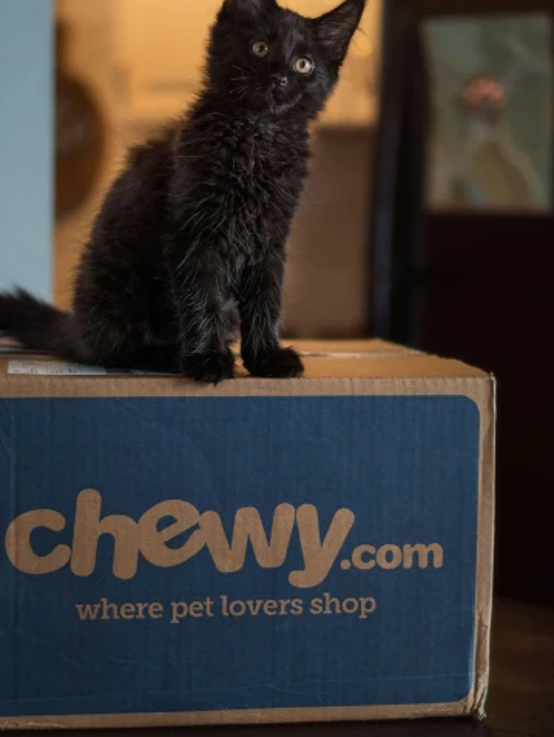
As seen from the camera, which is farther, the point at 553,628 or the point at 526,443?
the point at 526,443

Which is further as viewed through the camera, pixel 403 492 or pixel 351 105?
pixel 351 105

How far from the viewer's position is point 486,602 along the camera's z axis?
1.01 metres

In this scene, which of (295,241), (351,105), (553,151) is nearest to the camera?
(295,241)

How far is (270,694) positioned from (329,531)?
126 millimetres

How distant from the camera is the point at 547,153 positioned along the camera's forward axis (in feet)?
8.69

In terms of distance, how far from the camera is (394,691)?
1.00 m

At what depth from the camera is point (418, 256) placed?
284 cm

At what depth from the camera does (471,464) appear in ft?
3.27

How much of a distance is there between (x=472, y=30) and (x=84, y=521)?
2.02m

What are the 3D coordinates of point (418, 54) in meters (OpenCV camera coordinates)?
(0.29, -0.65, 2.78)

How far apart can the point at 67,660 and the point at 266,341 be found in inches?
11.3

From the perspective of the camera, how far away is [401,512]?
0.99 m

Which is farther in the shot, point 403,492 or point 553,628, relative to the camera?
point 553,628

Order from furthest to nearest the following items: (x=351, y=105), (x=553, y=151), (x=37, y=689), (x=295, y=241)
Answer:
(x=351, y=105), (x=553, y=151), (x=295, y=241), (x=37, y=689)

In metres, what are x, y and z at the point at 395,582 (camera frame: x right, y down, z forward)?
(0.09, 0.16, 1.00)

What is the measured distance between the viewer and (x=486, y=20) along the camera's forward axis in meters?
2.71

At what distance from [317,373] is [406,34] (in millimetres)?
1913

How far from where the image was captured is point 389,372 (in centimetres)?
102

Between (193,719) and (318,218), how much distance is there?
118 inches

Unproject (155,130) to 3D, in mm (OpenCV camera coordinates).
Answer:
(-104, -204, 1151)

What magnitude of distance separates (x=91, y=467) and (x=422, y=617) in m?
0.27

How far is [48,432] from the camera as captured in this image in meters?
0.94
